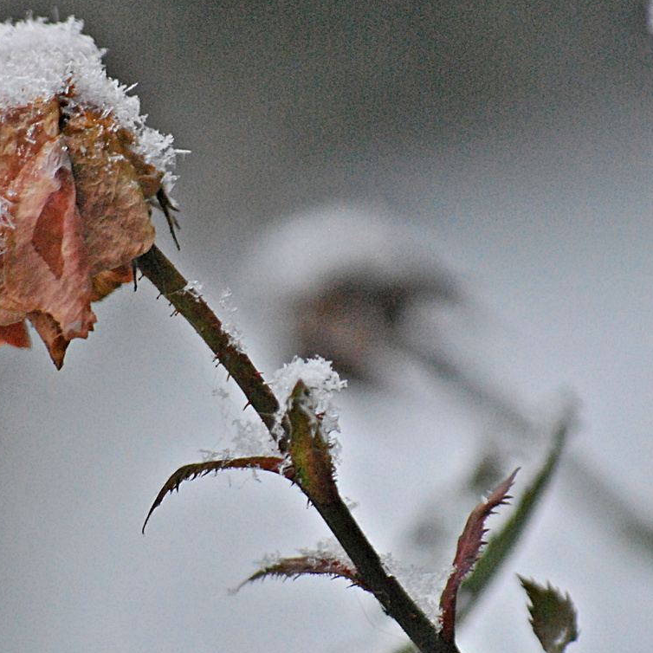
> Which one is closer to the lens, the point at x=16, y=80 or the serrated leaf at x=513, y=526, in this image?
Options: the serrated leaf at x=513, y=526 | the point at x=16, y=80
the point at x=16, y=80
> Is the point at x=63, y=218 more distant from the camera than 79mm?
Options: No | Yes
Yes
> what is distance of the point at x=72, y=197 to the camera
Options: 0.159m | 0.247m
0.159m
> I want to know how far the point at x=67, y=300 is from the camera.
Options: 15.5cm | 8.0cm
15.5cm
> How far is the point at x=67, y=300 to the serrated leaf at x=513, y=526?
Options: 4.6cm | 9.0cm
9.0cm
